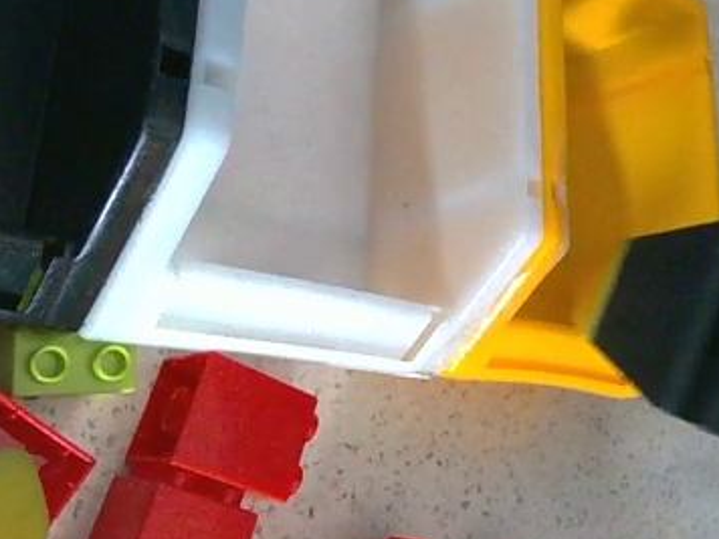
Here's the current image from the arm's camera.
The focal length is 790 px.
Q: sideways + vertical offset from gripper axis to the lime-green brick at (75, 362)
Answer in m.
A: left by 0.092, down by 0.056
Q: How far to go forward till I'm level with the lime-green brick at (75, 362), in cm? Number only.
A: 9.4
